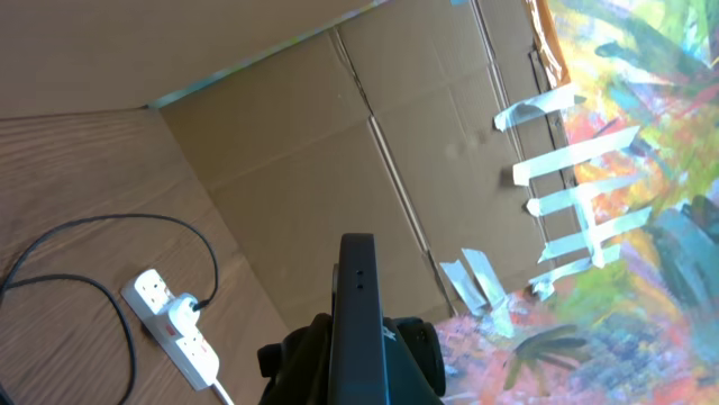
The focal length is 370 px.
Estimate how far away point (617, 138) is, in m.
0.90
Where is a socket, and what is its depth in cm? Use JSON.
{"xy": [148, 296], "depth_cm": 52.5}
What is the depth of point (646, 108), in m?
0.88
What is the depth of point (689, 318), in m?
1.06
